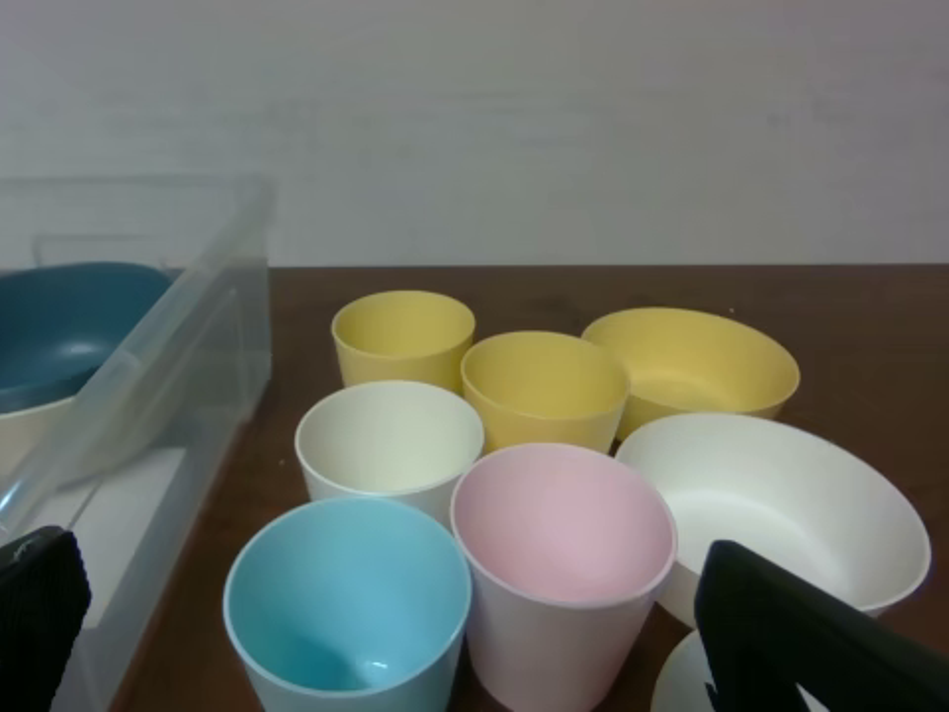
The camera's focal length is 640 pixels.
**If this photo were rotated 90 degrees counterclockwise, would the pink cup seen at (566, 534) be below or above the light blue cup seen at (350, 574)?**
above

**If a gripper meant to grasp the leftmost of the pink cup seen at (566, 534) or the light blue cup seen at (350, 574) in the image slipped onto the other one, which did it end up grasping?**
the pink cup

